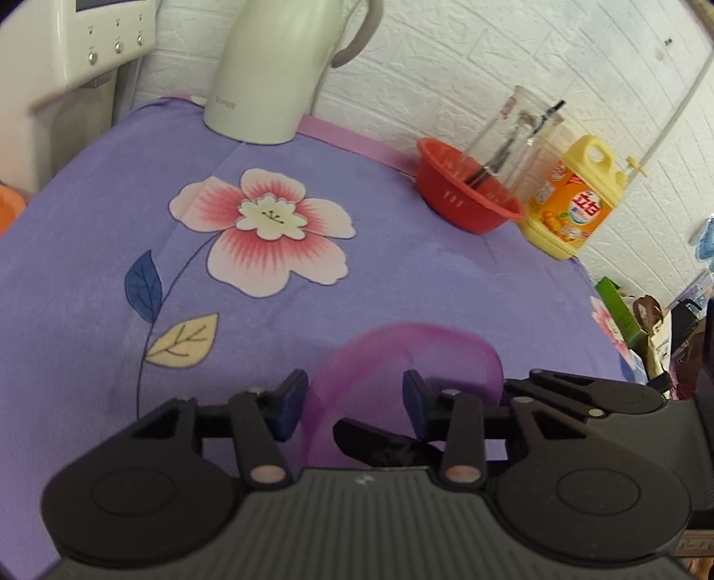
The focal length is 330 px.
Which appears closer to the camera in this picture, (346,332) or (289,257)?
(346,332)

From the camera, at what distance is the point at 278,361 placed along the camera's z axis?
192 millimetres

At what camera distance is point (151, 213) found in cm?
21.4

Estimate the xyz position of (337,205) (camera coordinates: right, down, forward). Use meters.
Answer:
(-0.031, -0.093, 0.332)

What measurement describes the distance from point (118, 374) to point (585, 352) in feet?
1.65

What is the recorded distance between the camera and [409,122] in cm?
48.4

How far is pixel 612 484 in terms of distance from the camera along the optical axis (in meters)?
0.04

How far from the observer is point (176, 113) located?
328mm

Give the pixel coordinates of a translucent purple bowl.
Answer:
(402, 357)

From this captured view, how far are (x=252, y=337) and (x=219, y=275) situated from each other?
0.05m

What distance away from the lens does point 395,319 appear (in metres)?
0.26

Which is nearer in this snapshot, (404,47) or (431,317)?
(431,317)

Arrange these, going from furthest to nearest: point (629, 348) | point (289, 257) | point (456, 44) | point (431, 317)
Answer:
point (629, 348)
point (456, 44)
point (431, 317)
point (289, 257)

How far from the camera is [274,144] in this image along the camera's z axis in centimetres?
37.3

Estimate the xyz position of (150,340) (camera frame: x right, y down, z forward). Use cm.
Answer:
(-12.3, 2.5, 15.8)

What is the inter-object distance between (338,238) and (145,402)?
21.1cm

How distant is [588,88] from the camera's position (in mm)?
419

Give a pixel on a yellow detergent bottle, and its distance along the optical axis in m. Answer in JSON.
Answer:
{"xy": [571, 201], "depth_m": 0.485}

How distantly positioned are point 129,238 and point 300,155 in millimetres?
247
